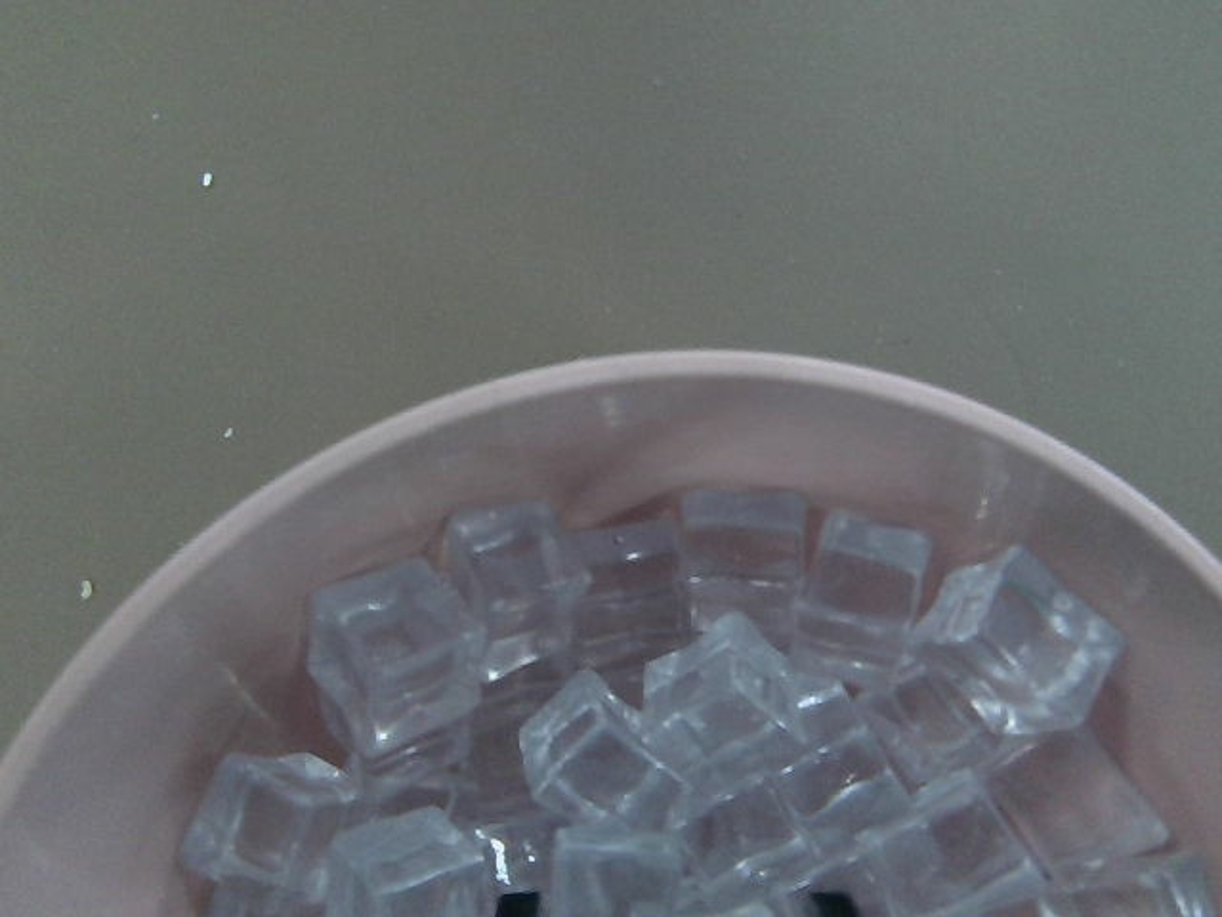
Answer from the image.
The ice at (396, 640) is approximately 2.9 cm in width.
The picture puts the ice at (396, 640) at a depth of 14.9 cm.
